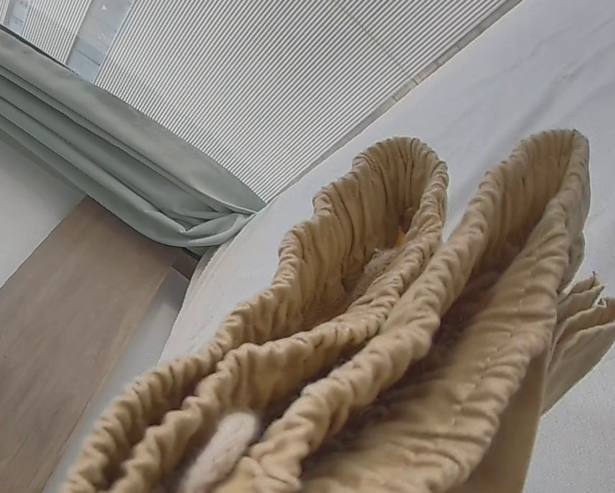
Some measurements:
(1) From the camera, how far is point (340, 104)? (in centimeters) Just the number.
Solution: 112.2
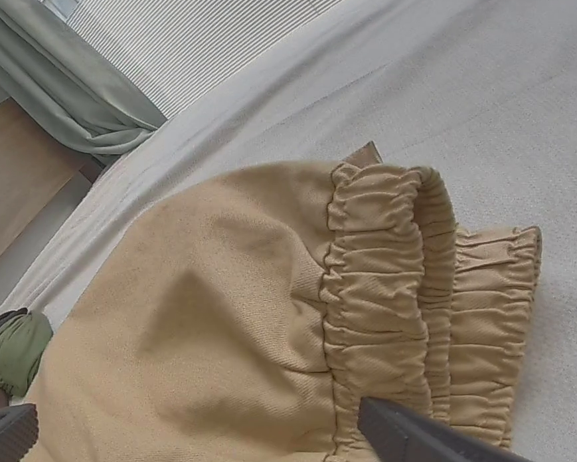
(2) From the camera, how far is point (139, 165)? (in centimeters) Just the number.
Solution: 75.6
